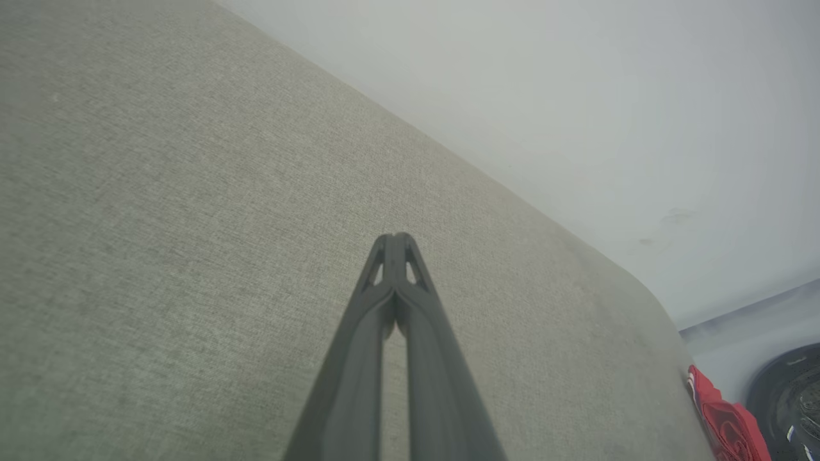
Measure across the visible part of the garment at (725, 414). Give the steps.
Physical span: about 5.4 cm
Edges: (702, 423), (744, 407)
Span in the image = sqrt((744 - 702)^2 + (423 - 407)^2) = 45 px
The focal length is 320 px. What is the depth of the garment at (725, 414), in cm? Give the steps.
Distance = focal length * physical span / span in the image = 320 * 5.4 / 45 = 38.4 cm
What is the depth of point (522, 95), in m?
0.587
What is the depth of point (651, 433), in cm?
31.0
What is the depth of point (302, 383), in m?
0.165
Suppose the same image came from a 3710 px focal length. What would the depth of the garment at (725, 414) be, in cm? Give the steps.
Distance = focal length * physical span / span in the image = 3710 * 5.4 / 45 = 445.2 cm
